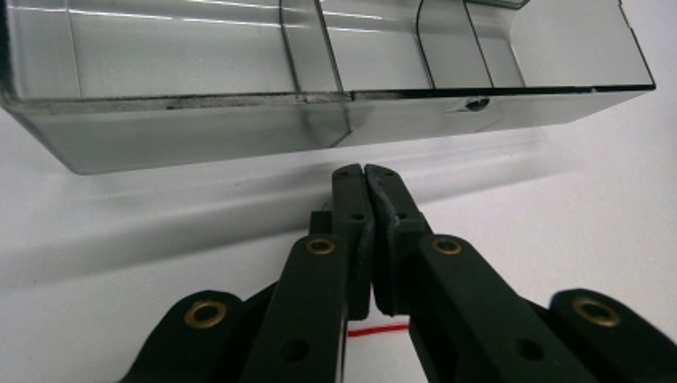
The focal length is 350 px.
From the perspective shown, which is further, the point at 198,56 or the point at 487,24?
the point at 487,24

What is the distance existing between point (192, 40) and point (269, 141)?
0.154ft

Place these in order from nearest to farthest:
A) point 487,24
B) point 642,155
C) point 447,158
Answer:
1. point 447,158
2. point 487,24
3. point 642,155

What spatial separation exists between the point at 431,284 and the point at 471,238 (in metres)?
0.071

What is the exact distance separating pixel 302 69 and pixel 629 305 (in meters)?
0.181

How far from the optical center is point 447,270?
0.209 feet

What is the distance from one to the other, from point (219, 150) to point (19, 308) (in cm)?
5.4

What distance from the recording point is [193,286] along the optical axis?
0.289 ft

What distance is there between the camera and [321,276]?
60 mm

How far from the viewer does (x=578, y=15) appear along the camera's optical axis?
0.140m

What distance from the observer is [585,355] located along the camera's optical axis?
53mm

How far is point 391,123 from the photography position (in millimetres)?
89

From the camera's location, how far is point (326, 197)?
109mm

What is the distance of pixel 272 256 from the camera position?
0.098m

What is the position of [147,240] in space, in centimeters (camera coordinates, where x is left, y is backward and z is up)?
(4.8, -8.6, -1.2)

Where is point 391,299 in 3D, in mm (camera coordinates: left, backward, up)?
(-12, -81, -25)

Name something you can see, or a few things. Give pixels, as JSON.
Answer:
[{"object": "thin red wire", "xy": [377, 329]}, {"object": "clear compartment box", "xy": [240, 126]}]

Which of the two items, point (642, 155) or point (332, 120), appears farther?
point (642, 155)
